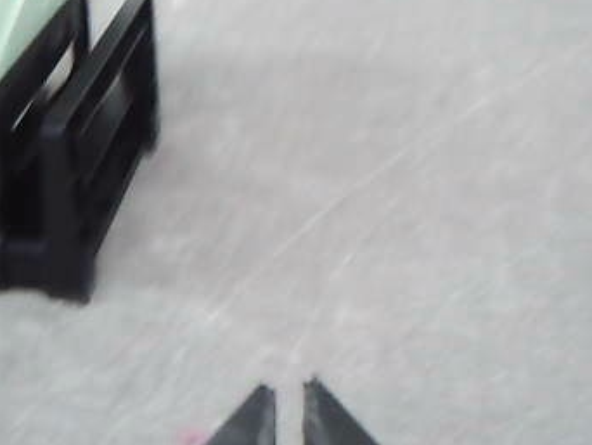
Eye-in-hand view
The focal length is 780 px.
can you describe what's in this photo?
a black slatted rack with something pale green by it sits at the upper left of a light grey surface, with dark gripper tips poking in at the bottom.
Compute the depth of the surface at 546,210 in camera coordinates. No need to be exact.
It's roughly 37 centimetres from the lens.
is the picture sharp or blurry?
it's pretty blurry, with soft edges all over.
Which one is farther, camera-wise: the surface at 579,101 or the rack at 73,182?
That would be the surface at 579,101.
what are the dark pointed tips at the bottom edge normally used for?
they look like gripper fingers, which are used for grabbing and holding things.
